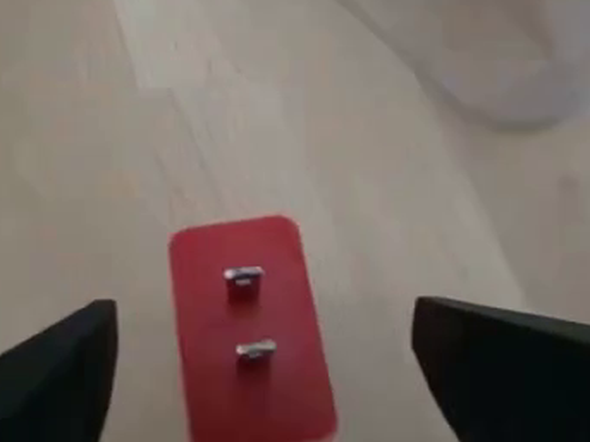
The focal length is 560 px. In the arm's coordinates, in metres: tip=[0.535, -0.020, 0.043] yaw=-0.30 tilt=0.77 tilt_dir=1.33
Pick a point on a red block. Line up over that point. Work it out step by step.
Red block: at (250, 336)
Where the gripper would land: (275, 326)
Offset right in the picture ~ -0.004 m
Offset up in the picture ~ -0.002 m
Picture right, in the arm's axes = (cos(yaw), sin(yaw)) = (cos(-0.30), sin(-0.30)) = (0.955, -0.296)
Picture up, in the arm's axes = (-sin(yaw), cos(yaw)) = (0.296, 0.955)
Move = offset right * picture right + offset up * picture up = -0.004 * (0.955, -0.296) + (-0.002) * (0.296, 0.955) = (-0.004, -0.001) m
New position = tip + move = (0.535, -0.020) + (-0.004, -0.001) = (0.531, -0.021) m
Length of the move = sqrt((-0.004)**2 + (-0.001)**2) = 0.004 m
Lined up already (within 0.02 m)? 0.004 < 0.02, so yes
